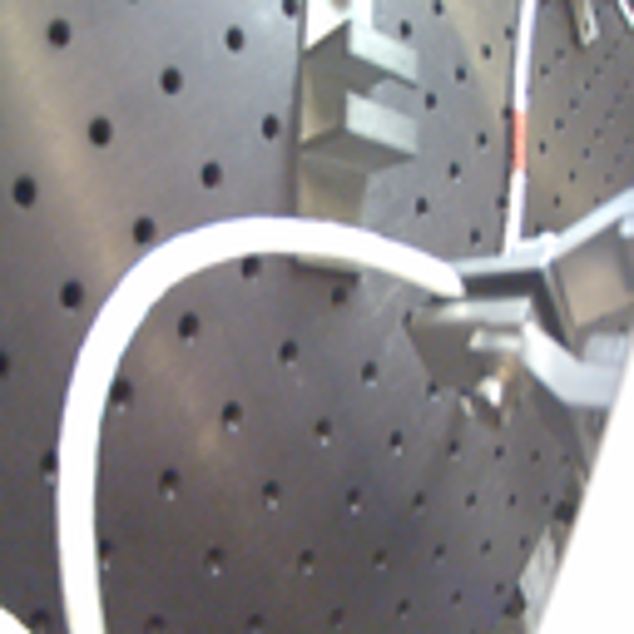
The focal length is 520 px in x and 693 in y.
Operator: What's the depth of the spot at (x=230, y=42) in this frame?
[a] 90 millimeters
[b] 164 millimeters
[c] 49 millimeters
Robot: b
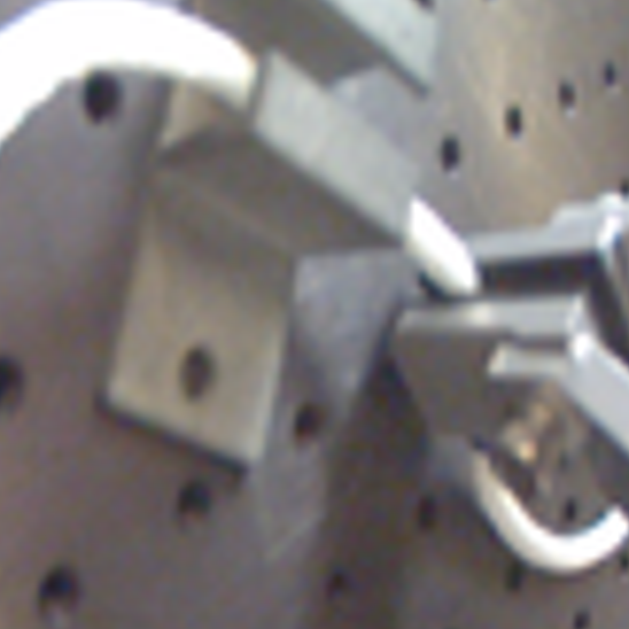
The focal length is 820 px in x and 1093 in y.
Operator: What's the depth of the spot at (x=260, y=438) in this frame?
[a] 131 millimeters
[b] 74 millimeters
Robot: a
